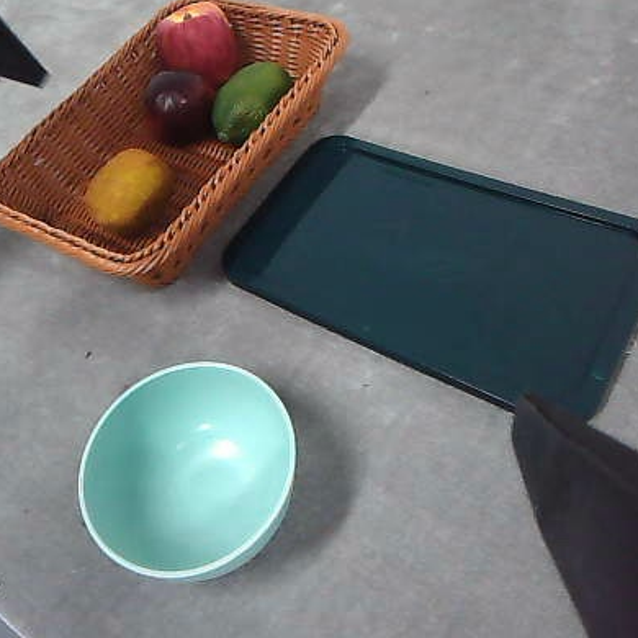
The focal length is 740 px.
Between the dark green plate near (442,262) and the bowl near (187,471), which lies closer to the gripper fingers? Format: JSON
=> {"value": "bowl"}
